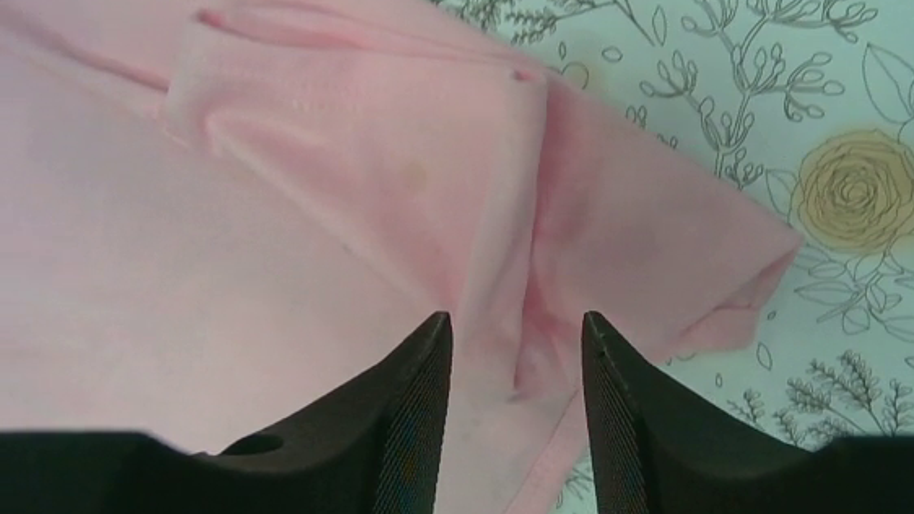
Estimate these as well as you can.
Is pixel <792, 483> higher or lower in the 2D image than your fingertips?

lower

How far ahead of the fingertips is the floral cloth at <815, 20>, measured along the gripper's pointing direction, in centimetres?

9.3 centimetres

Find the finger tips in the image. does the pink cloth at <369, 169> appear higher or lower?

higher

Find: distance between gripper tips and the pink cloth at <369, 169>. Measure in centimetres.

11.0 centimetres

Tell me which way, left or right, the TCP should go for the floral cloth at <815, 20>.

right

